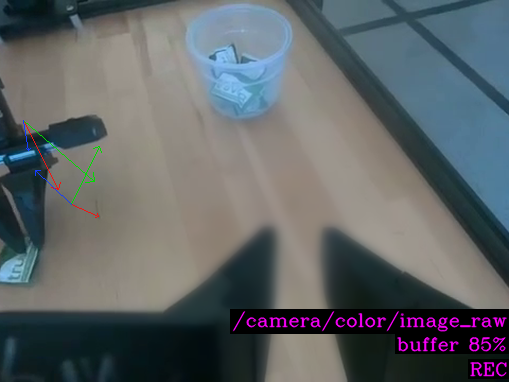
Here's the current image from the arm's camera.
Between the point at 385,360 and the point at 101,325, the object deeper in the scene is the point at 385,360.
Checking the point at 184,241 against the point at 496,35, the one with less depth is the point at 184,241.
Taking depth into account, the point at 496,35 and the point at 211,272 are 2.274 metres apart.
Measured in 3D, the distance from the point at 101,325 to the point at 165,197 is 0.314 metres.
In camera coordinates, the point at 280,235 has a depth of 0.314 metres.
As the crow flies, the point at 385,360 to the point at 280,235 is 0.252 metres.
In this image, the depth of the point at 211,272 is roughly 0.297 metres.
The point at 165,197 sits 0.340 metres from the camera.
